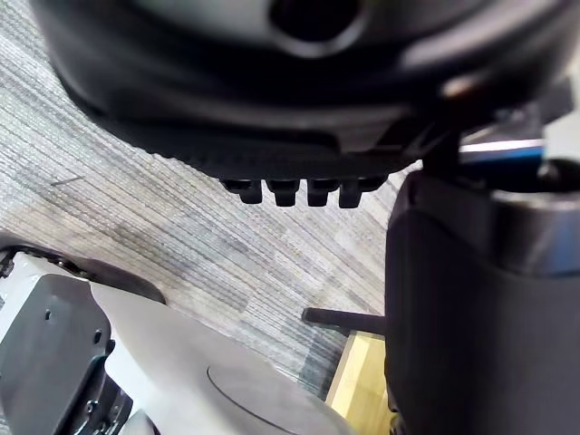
**Question:** With the surface at <142, 56> as zero, what's the depth of the surface at <236, 376>? Round it. Write numbers in words.
**Answer:** six centimetres

**Question:** Estimate the distance between the camera and the surface at <91, 376>. Round it. Write numbers in words.
**Answer:** nine centimetres

**Question:** What is the distance between the camera and the surface at <274, 120>? Round it. Write numbers in words.
**Answer:** four centimetres

